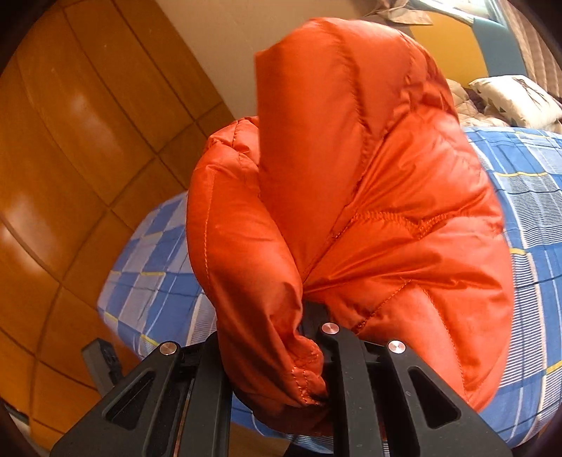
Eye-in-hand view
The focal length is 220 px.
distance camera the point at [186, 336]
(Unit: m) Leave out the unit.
0.321
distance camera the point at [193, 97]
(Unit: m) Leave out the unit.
1.119
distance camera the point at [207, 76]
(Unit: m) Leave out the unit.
1.195
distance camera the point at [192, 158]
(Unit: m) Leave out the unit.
1.152
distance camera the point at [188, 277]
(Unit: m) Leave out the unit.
0.427
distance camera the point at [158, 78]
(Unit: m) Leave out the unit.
0.875
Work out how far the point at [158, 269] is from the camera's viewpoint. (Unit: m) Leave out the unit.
0.521
